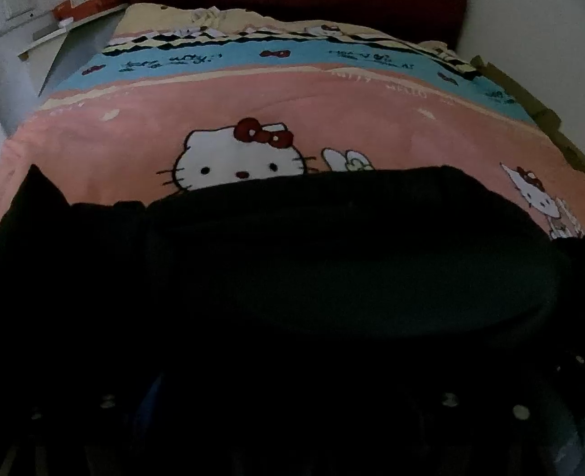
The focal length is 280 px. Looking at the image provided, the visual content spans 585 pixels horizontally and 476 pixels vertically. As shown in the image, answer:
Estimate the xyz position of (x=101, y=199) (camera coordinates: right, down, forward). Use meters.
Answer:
(-0.180, -0.042, 0.219)

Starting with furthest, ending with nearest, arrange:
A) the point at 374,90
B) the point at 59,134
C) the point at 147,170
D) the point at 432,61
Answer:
the point at 432,61, the point at 374,90, the point at 59,134, the point at 147,170

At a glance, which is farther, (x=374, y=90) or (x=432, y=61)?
(x=432, y=61)

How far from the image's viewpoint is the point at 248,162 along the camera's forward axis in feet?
0.926

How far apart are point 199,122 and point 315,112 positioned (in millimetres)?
163

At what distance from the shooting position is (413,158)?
13.47 inches

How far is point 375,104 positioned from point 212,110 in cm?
27.2

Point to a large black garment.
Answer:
(326, 258)

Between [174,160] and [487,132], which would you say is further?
[487,132]

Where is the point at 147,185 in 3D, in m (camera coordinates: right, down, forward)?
(-0.138, -0.054, 0.239)

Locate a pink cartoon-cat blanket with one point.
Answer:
(326, 113)

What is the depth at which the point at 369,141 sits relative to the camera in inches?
13.77

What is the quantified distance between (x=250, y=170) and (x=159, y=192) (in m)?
0.092

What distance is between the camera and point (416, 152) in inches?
13.88

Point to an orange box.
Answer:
(77, 4)

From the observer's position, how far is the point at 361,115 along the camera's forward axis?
15.52 inches

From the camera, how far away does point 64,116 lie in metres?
0.346

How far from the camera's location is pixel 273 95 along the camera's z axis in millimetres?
402

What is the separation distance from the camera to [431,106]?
492mm

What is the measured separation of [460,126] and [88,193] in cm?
62.5
